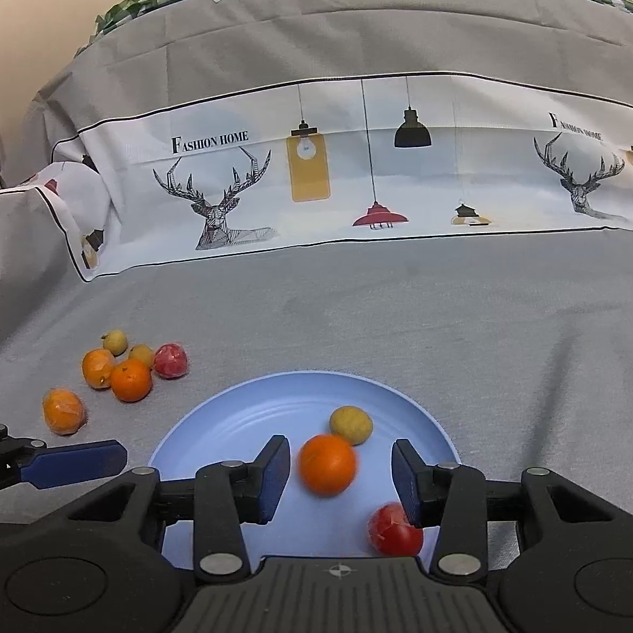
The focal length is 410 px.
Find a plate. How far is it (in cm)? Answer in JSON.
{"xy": [216, 439], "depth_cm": 28.0}
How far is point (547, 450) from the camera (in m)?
0.252
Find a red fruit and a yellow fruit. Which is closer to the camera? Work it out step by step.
Red fruit: pixel (392, 529), depth ≈ 19.8 cm
Yellow fruit: pixel (350, 424), depth ≈ 26.7 cm
Comparison: 19.8 < 26.7
Answer: red fruit
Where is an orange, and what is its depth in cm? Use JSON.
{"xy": [327, 464], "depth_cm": 22.6}
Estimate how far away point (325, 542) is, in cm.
22.0
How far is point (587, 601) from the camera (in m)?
0.042
